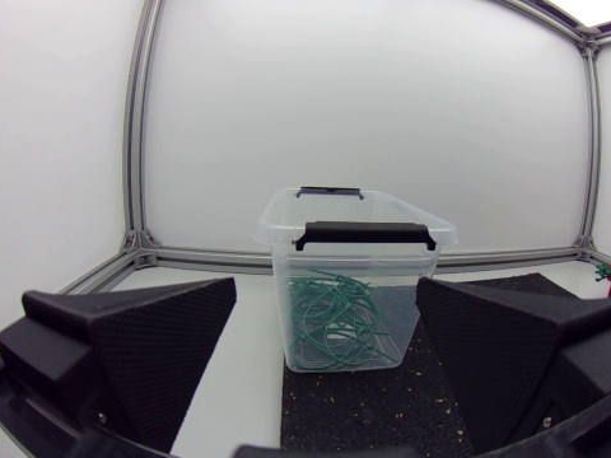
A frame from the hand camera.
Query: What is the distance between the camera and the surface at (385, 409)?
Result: The range from the camera to the surface at (385, 409) is 0.243 m.
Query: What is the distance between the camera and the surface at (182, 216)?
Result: The range from the camera to the surface at (182, 216) is 0.627 m.
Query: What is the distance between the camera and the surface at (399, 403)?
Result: The range from the camera to the surface at (399, 403) is 0.247 m.
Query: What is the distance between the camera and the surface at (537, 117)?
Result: The range from the camera to the surface at (537, 117) is 0.569 m.
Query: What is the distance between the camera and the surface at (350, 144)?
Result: The range from the camera to the surface at (350, 144) is 0.592 m.
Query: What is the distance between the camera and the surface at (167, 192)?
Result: The range from the camera to the surface at (167, 192) is 0.612 m.
